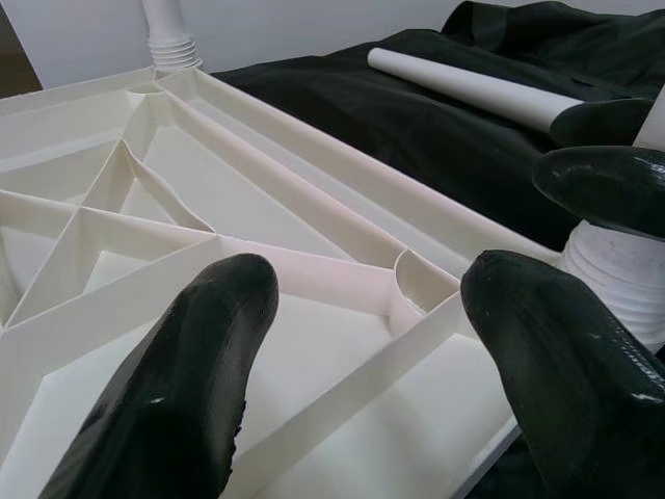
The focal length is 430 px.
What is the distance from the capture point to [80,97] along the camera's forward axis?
1.285 ft

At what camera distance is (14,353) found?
174 millimetres

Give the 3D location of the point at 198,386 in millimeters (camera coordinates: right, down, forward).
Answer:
(-20, 20, 61)

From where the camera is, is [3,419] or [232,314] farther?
[3,419]

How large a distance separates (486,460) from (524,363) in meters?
0.08

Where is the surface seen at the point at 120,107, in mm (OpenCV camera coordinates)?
(-200, -128, 385)

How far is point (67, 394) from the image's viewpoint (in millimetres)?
175

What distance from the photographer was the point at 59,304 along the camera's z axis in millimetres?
205

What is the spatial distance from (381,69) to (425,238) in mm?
333

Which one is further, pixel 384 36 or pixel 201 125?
pixel 384 36

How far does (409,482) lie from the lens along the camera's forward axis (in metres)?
0.14

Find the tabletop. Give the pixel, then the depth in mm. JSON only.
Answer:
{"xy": [261, 222], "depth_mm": 268}

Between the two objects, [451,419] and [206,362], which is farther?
[451,419]

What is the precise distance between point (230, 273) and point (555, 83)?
0.47 meters

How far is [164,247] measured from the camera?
236 millimetres

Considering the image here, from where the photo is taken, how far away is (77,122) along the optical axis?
36.6 cm

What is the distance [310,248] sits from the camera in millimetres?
249

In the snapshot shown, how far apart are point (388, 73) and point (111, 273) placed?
0.40 m
